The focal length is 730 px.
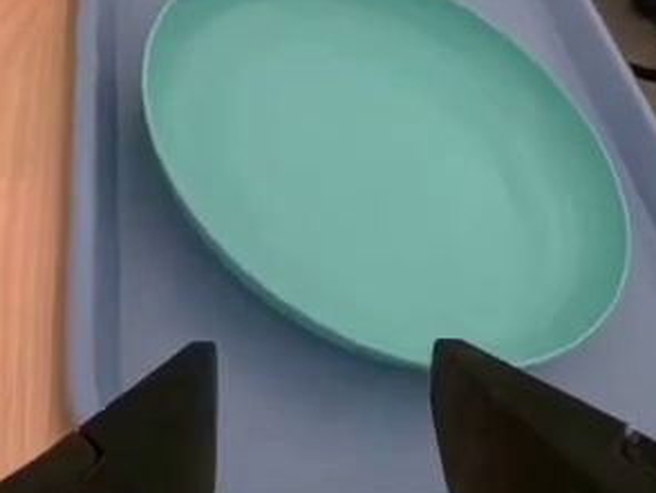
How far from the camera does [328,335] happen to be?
27.6cm

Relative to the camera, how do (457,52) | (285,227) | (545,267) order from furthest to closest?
(457,52), (545,267), (285,227)

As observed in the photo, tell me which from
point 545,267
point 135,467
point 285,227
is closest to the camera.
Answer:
point 135,467

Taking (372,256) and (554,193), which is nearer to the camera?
(372,256)

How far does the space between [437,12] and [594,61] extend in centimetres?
13.4

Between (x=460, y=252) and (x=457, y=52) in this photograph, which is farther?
(x=457, y=52)

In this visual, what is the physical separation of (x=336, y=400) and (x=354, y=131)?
0.490 ft

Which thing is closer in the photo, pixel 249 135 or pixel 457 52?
pixel 249 135

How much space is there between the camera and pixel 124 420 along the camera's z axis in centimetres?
7.5

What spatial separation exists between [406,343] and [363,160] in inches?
4.01

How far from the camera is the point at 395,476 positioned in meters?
0.285

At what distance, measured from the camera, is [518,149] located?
41.9cm

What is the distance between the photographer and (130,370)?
0.264 meters

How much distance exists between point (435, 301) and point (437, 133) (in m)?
0.110

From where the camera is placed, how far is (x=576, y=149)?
412mm

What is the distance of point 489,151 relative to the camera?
413mm

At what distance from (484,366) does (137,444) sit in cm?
4.7

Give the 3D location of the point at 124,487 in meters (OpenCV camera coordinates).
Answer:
(-0.018, 0.021, 0.061)

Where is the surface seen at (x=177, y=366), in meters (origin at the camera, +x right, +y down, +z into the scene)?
(-0.019, 0.015, 0.092)

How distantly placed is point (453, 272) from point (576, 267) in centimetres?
6.7

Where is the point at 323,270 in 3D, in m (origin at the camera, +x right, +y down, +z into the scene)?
(-0.003, 0.010, 0.322)

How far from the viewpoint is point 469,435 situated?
0.093m

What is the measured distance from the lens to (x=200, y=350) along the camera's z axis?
3.87 inches
